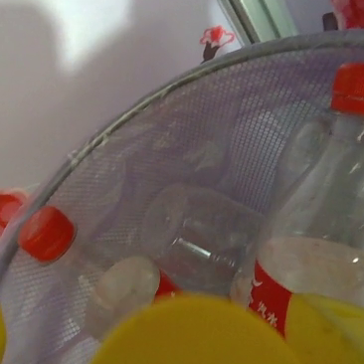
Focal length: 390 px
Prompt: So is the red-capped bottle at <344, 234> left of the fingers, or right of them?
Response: Right.

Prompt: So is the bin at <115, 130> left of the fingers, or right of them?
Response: Left.

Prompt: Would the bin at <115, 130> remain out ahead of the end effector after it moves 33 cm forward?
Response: No.

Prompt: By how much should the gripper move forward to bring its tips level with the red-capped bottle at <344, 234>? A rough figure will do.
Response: 5 cm.

